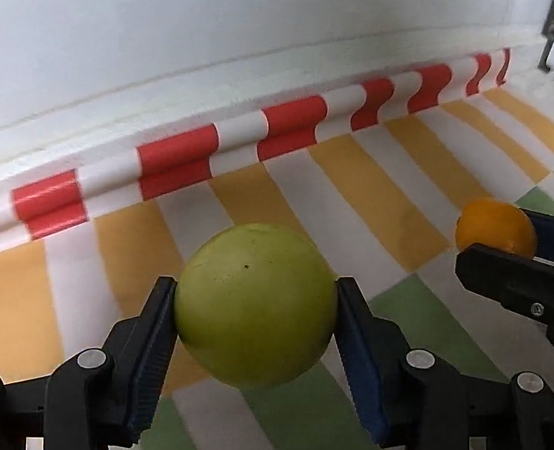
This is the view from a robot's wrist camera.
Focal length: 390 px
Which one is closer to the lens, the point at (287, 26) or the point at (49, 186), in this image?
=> The point at (49, 186).
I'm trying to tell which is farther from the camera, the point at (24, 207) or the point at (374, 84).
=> The point at (374, 84).
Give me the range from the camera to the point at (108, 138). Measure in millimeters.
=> Approx. 184 millimetres.
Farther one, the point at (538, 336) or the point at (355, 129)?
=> The point at (355, 129).
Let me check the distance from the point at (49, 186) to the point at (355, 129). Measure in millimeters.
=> Approx. 203 millimetres.
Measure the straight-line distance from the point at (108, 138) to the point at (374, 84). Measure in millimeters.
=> Approx. 173 millimetres.
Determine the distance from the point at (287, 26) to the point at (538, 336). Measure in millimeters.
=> Approx. 230 millimetres.
